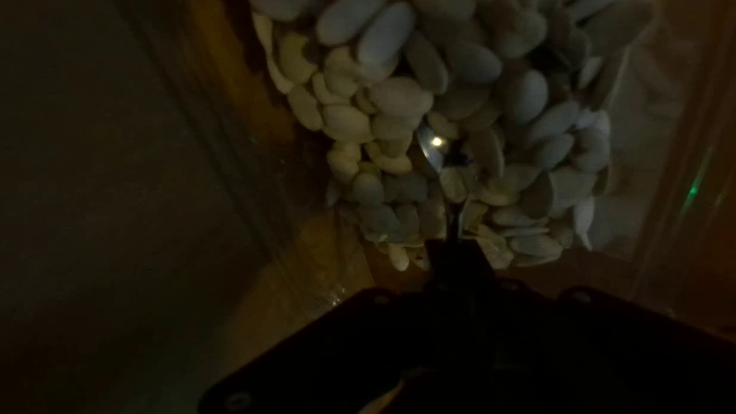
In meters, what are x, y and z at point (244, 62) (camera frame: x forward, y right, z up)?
(0.149, -0.042, 0.049)

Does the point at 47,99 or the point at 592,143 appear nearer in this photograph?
the point at 47,99

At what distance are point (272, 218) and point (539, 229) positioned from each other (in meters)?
0.107

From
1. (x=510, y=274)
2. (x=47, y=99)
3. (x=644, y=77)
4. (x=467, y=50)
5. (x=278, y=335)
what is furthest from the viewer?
(x=510, y=274)

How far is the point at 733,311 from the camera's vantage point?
0.215m

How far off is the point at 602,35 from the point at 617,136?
61mm

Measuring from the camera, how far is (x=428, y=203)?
17.3cm

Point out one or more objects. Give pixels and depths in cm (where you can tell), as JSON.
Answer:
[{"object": "clear plastic container", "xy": [676, 189]}, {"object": "small shiny metal spoon", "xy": [454, 220], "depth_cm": 16.2}]

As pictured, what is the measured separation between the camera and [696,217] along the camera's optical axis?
18.2 centimetres

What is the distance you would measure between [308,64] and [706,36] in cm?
12.3

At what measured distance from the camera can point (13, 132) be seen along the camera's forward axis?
93 mm

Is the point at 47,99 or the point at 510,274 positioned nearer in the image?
the point at 47,99

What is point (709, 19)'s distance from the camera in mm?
131

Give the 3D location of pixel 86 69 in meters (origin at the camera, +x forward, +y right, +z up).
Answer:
(0.106, -0.067, 0.033)

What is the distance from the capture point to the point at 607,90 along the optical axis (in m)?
0.128

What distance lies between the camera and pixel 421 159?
0.153 m

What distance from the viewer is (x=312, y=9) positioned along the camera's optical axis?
117 mm

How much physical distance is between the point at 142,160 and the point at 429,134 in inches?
3.43
